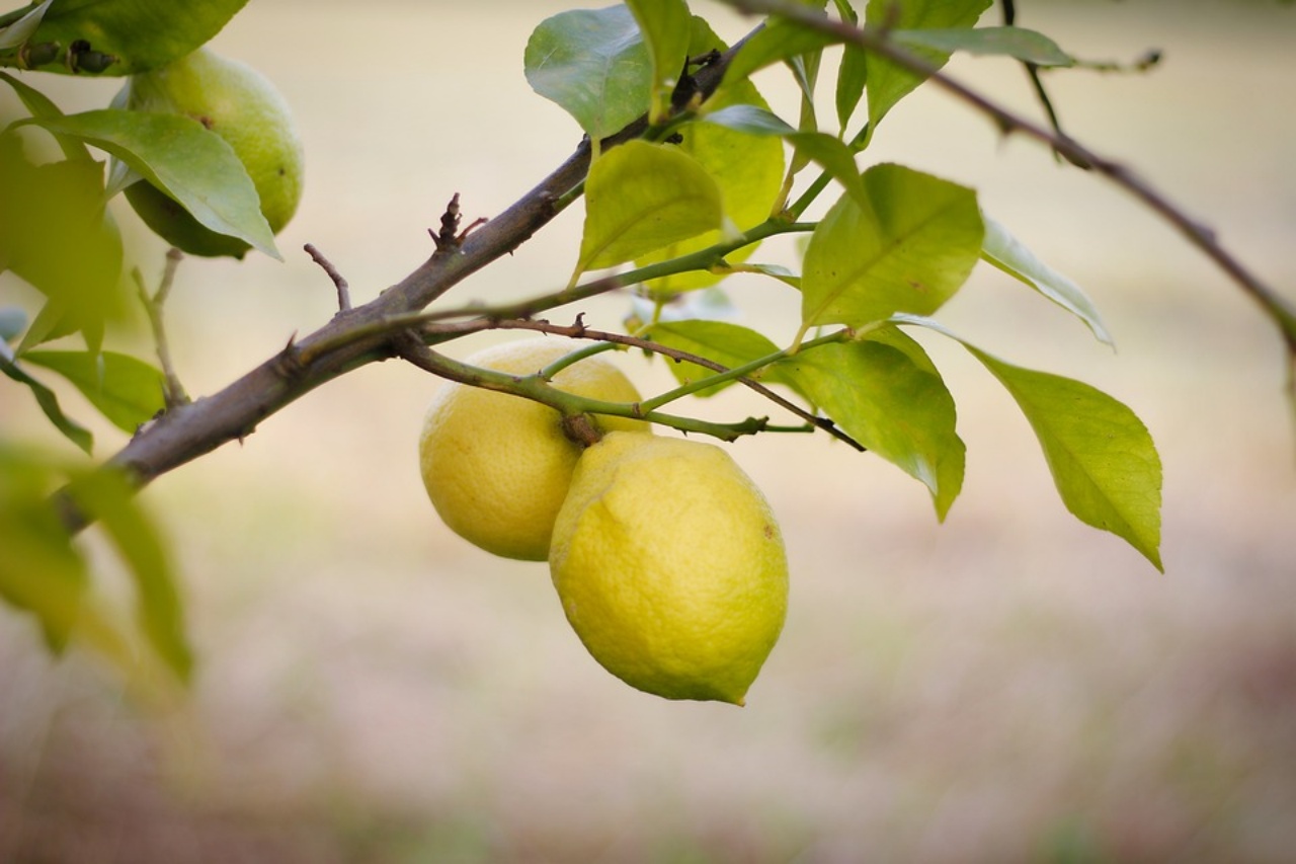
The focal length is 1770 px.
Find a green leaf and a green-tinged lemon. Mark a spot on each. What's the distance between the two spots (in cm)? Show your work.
Green leaf: pixel (1086, 449), depth ~ 49.9 cm
Green-tinged lemon: pixel (671, 567), depth ~ 49.3 cm
Difference in the image plane ~ 12.2 cm
Depth difference = 49.9 - 49.3 = 0.6 cm
Distance = sqrt(difference in the image plane**2 + depth difference**2) = sqrt(12.2**2 + 0.6**2) = 12.2 cm
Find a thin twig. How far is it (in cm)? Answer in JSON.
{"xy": [676, 357], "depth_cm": 48.3}
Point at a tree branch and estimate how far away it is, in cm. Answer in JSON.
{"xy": [333, 337], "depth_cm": 45.5}
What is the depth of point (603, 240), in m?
0.477
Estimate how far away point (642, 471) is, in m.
0.502
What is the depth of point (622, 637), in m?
0.497
